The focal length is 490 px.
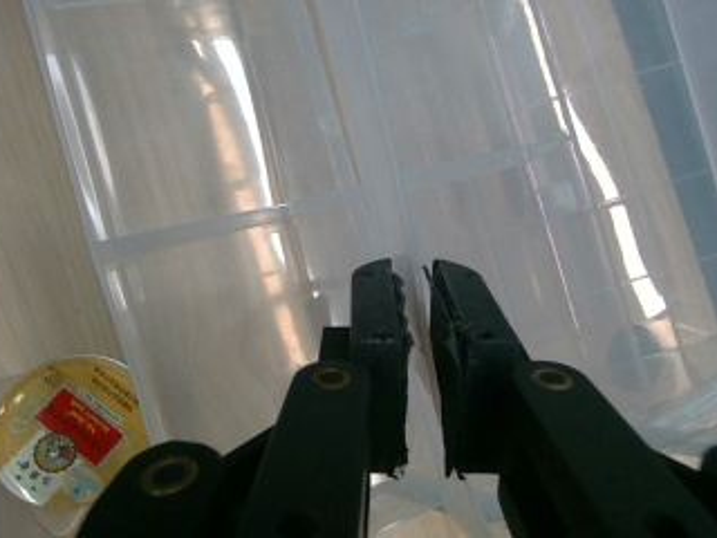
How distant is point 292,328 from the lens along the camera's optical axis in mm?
281

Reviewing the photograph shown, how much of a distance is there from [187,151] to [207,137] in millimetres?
14

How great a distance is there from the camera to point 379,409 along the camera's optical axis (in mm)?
79

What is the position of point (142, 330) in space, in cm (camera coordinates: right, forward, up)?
(-11.6, 26.3, -3.3)

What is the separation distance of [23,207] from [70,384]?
9.8 cm

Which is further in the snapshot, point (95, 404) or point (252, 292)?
point (252, 292)

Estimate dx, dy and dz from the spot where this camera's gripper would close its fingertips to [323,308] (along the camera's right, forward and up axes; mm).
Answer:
(-31, 173, -16)

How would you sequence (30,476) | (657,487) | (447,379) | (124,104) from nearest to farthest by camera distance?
1. (657,487)
2. (447,379)
3. (30,476)
4. (124,104)

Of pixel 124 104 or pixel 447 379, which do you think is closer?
pixel 447 379

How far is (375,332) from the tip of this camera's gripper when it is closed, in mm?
33

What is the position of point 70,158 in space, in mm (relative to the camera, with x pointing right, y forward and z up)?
(-154, 262, 59)

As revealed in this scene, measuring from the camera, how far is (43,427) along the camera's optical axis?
225 millimetres

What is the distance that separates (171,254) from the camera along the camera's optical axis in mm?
271

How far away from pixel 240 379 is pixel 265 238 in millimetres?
81

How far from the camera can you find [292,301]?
11.11 inches

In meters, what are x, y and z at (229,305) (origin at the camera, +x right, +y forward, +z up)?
(-0.072, 0.275, -0.021)

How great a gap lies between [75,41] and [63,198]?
8.9 cm

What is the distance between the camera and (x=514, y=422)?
0.229 feet

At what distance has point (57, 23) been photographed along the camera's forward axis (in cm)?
26.9

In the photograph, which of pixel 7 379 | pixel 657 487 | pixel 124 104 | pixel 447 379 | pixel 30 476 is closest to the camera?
pixel 657 487

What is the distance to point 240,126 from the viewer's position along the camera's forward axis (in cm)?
28.5

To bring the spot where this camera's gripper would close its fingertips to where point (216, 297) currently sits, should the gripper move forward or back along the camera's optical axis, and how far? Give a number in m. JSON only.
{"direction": "forward", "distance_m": 0.162}

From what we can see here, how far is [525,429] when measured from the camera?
2.56 inches

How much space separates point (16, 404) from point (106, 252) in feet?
0.274

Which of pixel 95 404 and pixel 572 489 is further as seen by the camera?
pixel 95 404

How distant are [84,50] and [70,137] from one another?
0.168ft

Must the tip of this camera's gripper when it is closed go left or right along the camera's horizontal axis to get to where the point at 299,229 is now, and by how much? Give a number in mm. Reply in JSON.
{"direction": "left", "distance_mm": 46}
